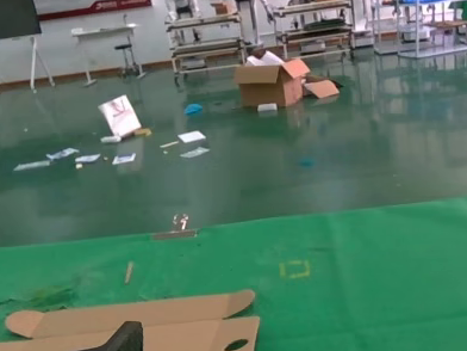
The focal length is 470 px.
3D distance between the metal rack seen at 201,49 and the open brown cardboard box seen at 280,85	252 centimeters.
